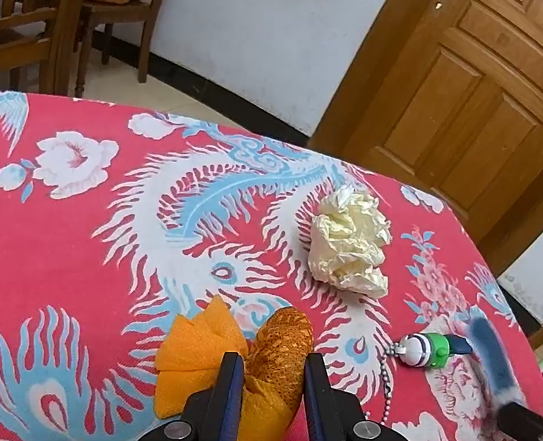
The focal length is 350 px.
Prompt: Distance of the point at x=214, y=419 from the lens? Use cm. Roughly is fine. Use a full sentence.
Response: The distance between the lens and the point at x=214, y=419 is 7 centimeters.

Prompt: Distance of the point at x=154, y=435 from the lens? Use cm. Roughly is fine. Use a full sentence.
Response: The distance between the lens and the point at x=154, y=435 is 7 centimeters.

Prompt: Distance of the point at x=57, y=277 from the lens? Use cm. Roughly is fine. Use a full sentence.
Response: The distance between the lens and the point at x=57, y=277 is 14 centimeters.

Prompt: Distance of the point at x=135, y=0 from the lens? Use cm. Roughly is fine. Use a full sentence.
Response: The distance between the lens and the point at x=135, y=0 is 132 centimeters.

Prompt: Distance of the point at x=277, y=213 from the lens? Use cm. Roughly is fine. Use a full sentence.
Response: The distance between the lens and the point at x=277, y=213 is 24 centimeters.

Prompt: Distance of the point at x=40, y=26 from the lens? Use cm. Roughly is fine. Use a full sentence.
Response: The distance between the lens and the point at x=40, y=26 is 75 centimeters.

